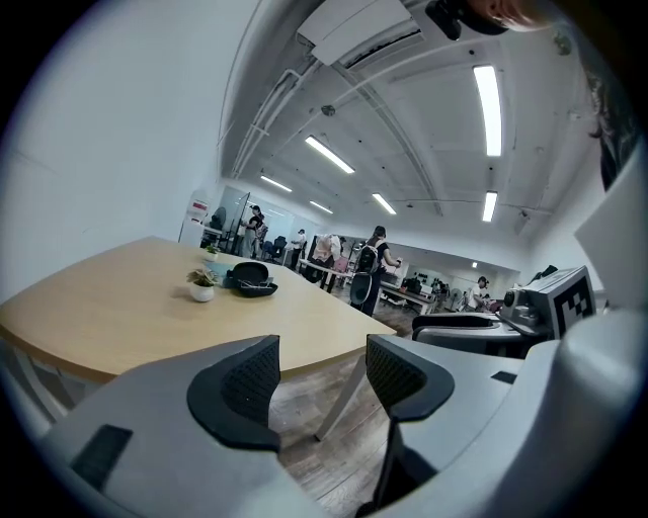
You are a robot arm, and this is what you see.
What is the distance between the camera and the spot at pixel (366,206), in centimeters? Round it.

approx. 607 centimeters

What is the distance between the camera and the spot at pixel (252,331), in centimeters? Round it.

approx. 29 centimeters

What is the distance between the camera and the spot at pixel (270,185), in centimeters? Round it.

approx. 528 centimeters

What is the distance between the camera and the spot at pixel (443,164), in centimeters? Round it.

approx. 237 centimeters

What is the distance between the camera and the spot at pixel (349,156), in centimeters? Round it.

approx. 362 centimeters

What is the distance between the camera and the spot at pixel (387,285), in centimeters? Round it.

approx. 264 centimeters

